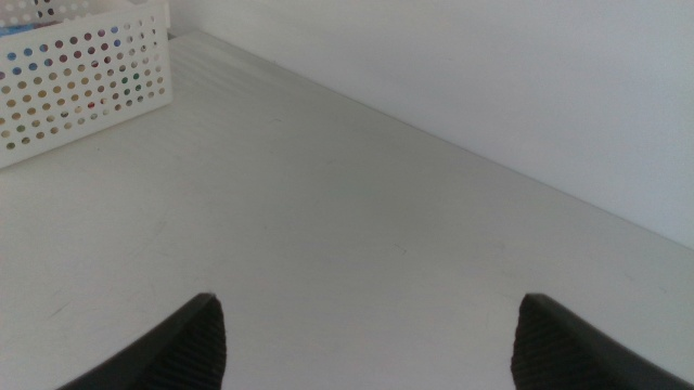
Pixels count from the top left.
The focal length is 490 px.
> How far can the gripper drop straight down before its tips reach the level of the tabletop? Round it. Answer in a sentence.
The fingertips are 10 inches off the tabletop.
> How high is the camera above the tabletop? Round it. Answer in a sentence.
The lens's height over the tabletop is 14 inches.
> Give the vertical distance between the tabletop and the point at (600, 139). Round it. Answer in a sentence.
Relative to the tabletop, the height of the point at (600, 139) is 3 inches.
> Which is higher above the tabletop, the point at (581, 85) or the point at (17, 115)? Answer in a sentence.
The one that's higher is the point at (581, 85).
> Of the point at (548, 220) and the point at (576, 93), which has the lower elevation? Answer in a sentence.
The one that's lower is the point at (548, 220).
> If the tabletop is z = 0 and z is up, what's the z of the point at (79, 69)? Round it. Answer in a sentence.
Relative to the tabletop, the height of the point at (79, 69) is 3 inches.
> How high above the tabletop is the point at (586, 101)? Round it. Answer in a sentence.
The point at (586, 101) is 5 inches above the tabletop.
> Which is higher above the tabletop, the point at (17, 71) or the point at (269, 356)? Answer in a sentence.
Of the point at (17, 71) and the point at (269, 356), the point at (17, 71) is higher.
